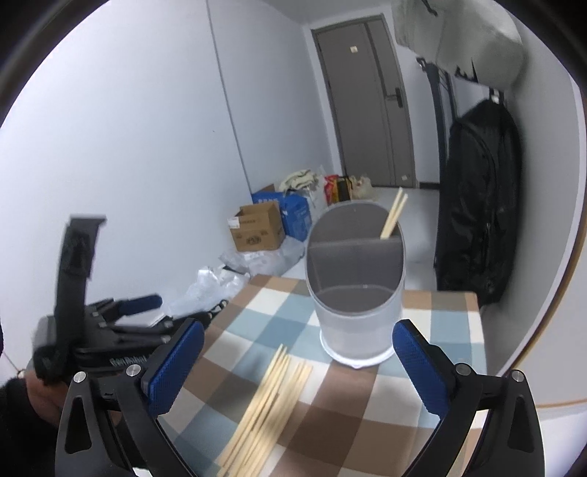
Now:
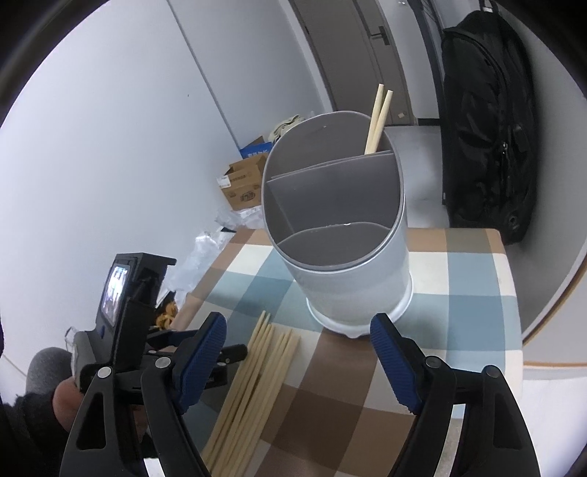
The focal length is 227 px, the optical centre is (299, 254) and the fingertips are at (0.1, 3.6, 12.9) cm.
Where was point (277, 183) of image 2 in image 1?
[316, 249]
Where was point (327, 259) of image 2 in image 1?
[347, 308]
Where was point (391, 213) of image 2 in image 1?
[395, 281]
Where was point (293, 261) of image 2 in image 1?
[325, 306]
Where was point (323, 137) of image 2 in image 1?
[352, 220]
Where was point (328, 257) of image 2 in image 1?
[348, 306]
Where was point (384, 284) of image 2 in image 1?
[383, 330]
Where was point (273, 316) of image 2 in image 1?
[290, 349]
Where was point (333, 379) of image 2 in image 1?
[339, 398]
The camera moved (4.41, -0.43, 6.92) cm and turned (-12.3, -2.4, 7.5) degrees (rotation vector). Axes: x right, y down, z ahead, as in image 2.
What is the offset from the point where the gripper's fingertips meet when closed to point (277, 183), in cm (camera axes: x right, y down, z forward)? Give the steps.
Same point in image 1: (316, 249)
Lens distortion: small
Corrected for the turn = (316, 249) rotated by (12.3, 2.4, -7.5) degrees = (322, 196)
Parallax in x = 322 − 277 = 45 px
Pixels from centre = 322 − 299 = 23 px
Depth = (focal length × move right − pixels from centre × move ahead) / parallax = (227 × 4.41 − 23 × 6.92) / 45 = (1001.07 − 159.16) / 45 = 841.91 / 45 = 18.7 cm
Right of the camera ≈ -1.9 cm
Down from the camera ≈ -6.1 cm
From the fingertips = (right, down, depth) − fingertips = (-1.9, -6.1, 18.7) − (0.1, 3.6, 12.9) = (-2.0, -9.7, 5.8) cm
Would the fingertips close on that exact spot? no
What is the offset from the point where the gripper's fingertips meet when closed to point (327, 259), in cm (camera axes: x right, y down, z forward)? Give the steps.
Same point in image 1: (347, 308)
Lens distortion: too large to triangulate
Depth by eye ≈ 16.8 cm
Right of the camera = (x − centre x) × depth / focal length = (327 − 299) × 16.8 / 227 = 2.1 cm
Down from the camera = (y − centre y) × depth / focal length = (259 − 254) × 16.8 / 227 = 0.4 cm
From the fingertips = (right, down, depth) − fingertips = (2.1, 0.4, 16.8) − (0.1, 3.6, 12.9) = (2.0, -3.2, 3.9) cm
Would the fingertips close on that exact spot? no
